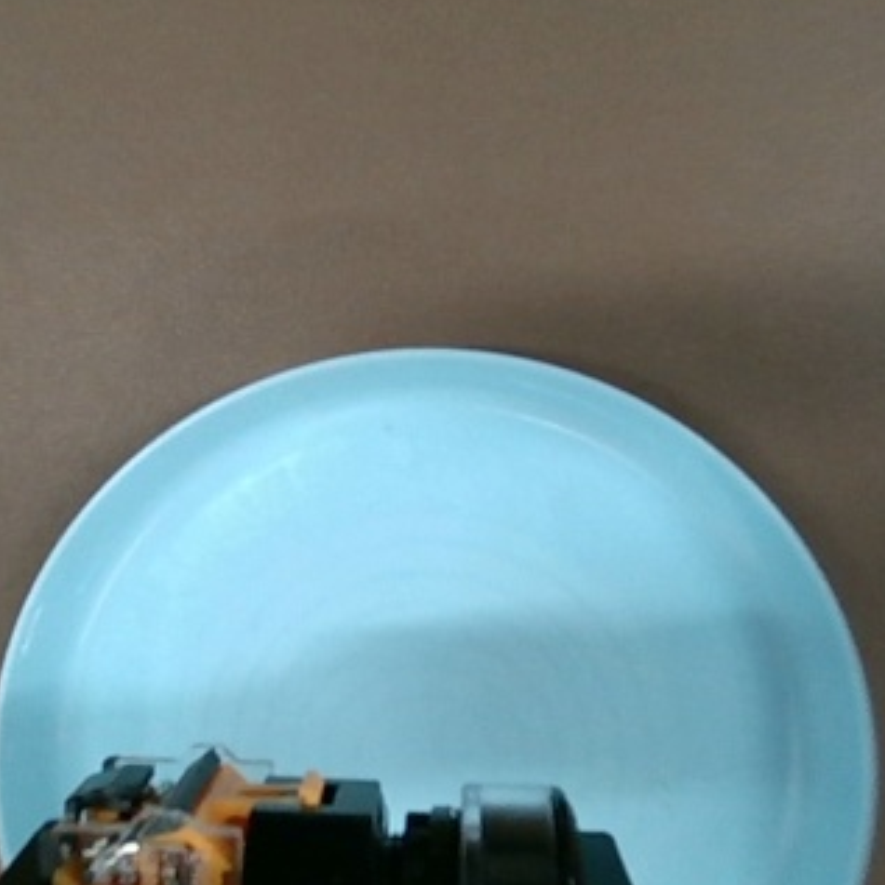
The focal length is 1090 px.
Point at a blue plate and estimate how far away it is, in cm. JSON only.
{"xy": [420, 573], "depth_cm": 23.2}
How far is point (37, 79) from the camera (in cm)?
22.8
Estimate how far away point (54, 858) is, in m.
0.139
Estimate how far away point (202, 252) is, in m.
0.231
